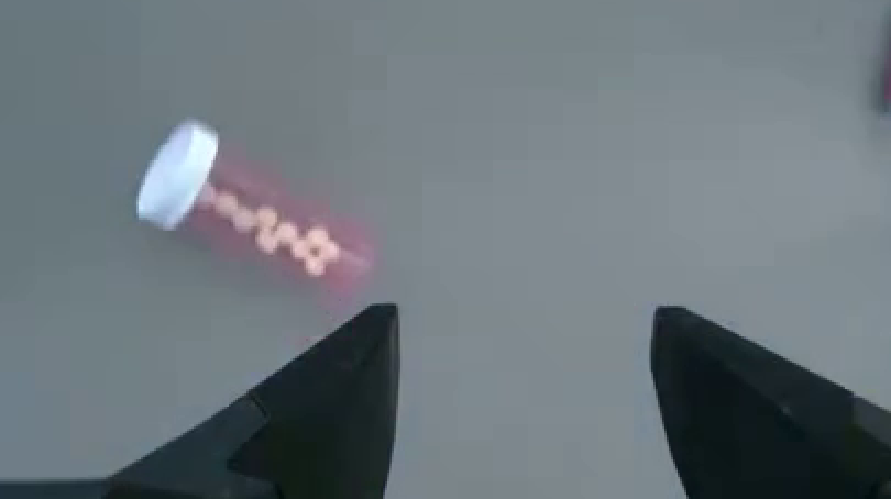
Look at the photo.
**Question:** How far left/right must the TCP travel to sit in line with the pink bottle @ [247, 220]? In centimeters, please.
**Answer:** left by 7.3 centimeters

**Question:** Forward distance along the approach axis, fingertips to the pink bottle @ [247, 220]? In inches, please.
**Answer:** 3.8 inches

